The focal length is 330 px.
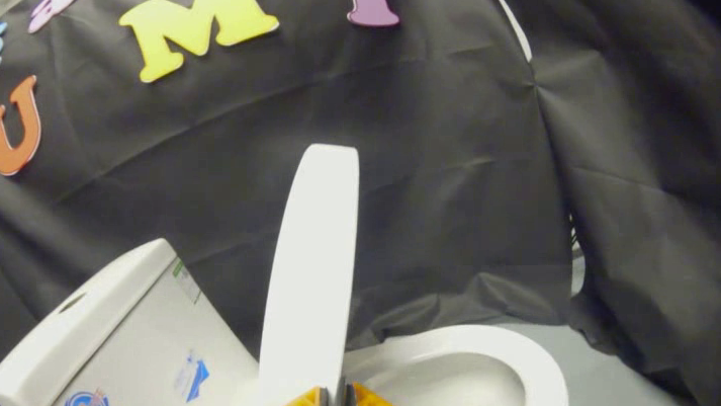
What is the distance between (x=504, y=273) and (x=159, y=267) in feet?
3.661

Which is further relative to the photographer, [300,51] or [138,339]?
[300,51]

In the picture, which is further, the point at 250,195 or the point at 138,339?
the point at 250,195

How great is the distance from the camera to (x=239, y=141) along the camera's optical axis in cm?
86.2

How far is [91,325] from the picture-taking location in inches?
8.23

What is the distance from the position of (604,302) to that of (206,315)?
120.1 cm

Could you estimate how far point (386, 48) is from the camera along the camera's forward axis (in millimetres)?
907

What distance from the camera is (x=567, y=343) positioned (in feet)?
2.747

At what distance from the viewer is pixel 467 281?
1.141m

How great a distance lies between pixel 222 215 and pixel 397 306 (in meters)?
0.711

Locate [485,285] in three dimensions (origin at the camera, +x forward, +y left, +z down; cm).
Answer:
(113.1, -48.0, 33.4)

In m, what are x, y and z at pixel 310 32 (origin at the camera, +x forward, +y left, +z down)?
(0.822, 0.128, -0.584)

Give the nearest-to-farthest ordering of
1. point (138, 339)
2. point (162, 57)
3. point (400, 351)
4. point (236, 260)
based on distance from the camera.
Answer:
point (138, 339) < point (400, 351) < point (162, 57) < point (236, 260)

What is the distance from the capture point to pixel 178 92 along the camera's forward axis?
2.510 feet

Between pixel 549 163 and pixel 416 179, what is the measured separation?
0.468 meters

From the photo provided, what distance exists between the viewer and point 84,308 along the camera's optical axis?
0.217 m

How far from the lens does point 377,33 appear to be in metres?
0.883

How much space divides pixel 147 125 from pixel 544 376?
43.36 inches

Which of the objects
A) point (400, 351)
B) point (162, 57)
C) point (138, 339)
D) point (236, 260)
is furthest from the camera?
point (236, 260)

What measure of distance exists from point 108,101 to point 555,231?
1.532m

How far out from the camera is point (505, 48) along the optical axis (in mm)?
876

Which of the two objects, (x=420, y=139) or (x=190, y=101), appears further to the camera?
(x=420, y=139)

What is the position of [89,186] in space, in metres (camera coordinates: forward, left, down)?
(0.755, 0.832, -0.112)
